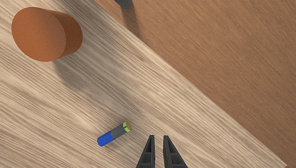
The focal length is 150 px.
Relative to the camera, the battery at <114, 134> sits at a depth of 27 centimetres.
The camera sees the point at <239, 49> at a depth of 116 centimetres.
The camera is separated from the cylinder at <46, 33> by 18 centimetres.
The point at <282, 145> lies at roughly 149 centimetres from the camera.
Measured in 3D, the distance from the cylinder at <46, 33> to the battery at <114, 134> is 18 centimetres.
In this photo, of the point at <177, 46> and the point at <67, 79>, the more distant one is the point at <177, 46>.
